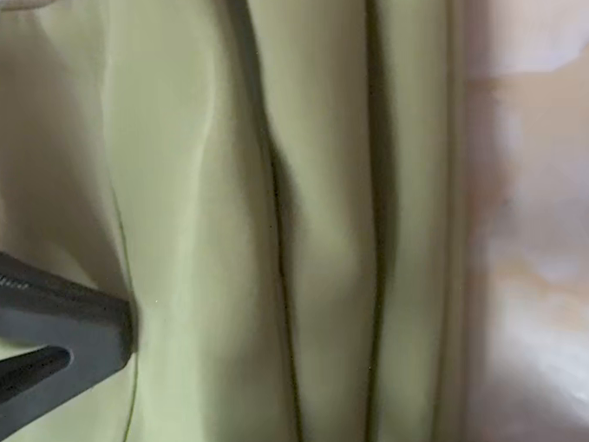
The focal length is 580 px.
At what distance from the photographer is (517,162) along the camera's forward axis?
3.48 inches

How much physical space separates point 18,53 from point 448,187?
0.529 ft

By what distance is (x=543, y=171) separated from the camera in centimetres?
8.5

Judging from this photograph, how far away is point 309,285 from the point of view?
10.1 centimetres

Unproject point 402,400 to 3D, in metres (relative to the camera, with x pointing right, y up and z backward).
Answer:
(0.018, -0.028, -0.101)

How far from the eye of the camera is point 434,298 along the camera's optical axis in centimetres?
9.6

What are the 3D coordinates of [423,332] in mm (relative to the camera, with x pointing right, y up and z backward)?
(22, -17, -98)

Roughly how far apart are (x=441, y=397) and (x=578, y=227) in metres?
0.035

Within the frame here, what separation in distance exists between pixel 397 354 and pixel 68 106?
0.140m

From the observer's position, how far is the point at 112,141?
0.506ft

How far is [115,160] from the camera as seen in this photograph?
15.7cm

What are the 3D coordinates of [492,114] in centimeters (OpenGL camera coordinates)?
(3.1, 1.6, -9.1)

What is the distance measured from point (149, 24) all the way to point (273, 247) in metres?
0.052

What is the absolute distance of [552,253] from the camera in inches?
3.39

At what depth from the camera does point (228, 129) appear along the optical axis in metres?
0.101

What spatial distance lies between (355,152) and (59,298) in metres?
0.119

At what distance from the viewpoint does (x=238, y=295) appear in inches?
4.07

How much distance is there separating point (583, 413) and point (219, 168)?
67 mm
